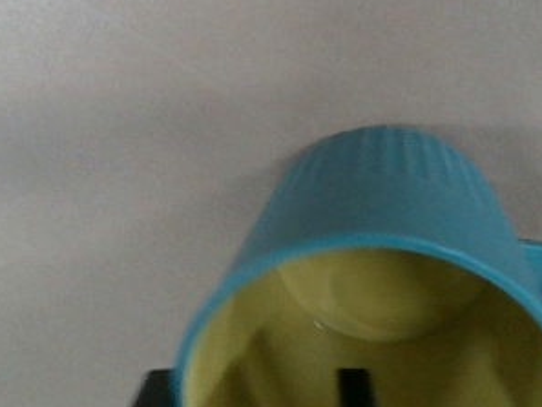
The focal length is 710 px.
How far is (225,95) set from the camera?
21.5 cm

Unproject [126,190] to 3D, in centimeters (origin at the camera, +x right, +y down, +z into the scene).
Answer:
(-4.7, -0.5, 23.3)

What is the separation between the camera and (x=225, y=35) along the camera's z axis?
0.684 ft

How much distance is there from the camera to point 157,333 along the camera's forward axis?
9.79 inches

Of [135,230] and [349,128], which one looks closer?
[349,128]

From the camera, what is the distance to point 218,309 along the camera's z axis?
14.9 centimetres

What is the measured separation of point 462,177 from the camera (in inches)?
7.28

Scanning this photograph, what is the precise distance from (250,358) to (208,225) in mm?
59

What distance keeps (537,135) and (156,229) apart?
0.404ft

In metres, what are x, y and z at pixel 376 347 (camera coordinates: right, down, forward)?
(0.032, 0.043, 0.216)

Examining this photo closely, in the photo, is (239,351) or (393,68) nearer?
(239,351)

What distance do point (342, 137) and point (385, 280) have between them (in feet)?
0.147

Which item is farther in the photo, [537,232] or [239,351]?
[537,232]

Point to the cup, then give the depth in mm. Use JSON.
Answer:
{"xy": [391, 331], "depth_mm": 217}

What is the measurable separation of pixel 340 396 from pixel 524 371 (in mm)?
52

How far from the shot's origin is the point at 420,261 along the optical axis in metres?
0.210

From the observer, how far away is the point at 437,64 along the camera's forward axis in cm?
19.9

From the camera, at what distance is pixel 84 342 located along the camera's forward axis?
0.840 feet
